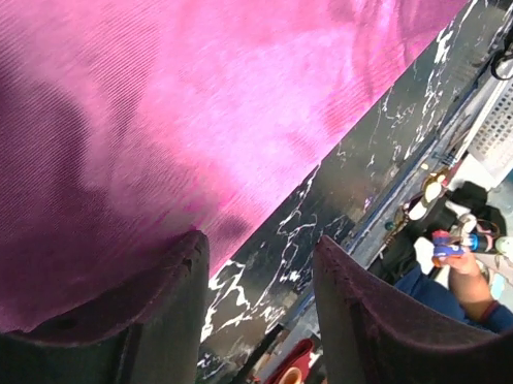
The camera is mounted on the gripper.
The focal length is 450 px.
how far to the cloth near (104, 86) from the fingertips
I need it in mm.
81 mm
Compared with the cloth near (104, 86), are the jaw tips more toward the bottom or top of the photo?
bottom
